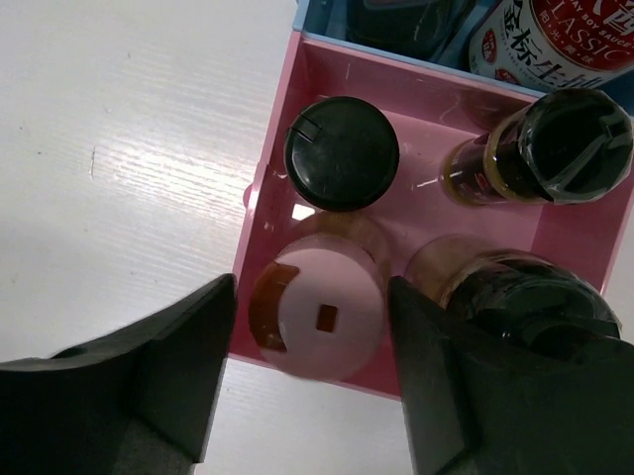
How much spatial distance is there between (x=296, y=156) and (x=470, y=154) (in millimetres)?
99

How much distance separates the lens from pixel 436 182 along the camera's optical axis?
0.789 feet

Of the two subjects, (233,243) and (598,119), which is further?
(233,243)

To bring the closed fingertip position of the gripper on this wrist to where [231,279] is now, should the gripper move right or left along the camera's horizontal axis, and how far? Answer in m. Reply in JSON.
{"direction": "left", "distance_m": 0.030}

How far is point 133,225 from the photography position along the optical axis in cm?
24.6

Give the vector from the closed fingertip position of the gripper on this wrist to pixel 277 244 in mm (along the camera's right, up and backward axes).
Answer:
(-24, 13, -94)

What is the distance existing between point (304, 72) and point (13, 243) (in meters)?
0.216

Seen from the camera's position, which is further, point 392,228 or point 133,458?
point 392,228

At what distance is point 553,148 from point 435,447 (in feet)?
0.346

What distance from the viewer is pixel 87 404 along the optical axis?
0.197ft

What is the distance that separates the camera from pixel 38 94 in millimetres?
240

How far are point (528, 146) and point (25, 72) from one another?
0.287 metres

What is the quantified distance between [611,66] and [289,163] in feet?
0.408

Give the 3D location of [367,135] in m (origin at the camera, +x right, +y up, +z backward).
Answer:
(0.014, 0.035, -0.135)

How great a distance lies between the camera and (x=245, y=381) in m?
0.252

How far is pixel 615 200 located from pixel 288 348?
0.165 metres

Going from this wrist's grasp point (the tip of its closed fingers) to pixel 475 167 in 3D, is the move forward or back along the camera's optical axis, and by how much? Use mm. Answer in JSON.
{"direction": "forward", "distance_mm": 34}

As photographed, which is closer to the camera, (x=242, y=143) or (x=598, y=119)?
(x=598, y=119)

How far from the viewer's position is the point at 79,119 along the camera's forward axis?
241 millimetres

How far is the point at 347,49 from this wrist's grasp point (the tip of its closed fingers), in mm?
104

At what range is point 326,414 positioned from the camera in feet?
0.831

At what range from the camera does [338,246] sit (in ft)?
0.455

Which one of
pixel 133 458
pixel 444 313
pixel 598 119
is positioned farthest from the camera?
pixel 598 119

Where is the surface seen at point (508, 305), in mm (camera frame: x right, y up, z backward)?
(63, -25, -134)

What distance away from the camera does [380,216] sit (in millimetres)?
242

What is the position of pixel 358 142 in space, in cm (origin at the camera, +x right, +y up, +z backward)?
(1.1, 3.2, -13.5)

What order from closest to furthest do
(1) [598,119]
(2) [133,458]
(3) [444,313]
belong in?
(2) [133,458], (3) [444,313], (1) [598,119]
